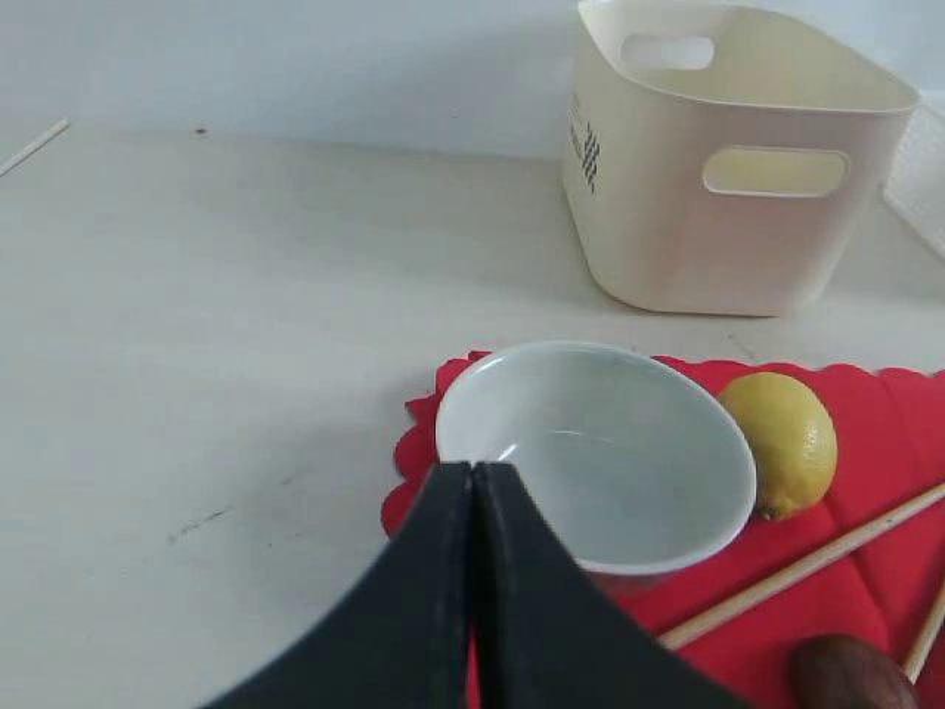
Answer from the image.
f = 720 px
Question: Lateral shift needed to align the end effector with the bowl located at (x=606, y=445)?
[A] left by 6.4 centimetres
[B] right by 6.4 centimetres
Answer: B

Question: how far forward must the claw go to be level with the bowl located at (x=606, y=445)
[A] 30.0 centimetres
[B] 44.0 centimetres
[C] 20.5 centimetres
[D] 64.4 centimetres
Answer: C

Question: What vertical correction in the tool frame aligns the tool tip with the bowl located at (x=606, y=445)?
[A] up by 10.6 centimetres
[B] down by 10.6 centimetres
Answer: B

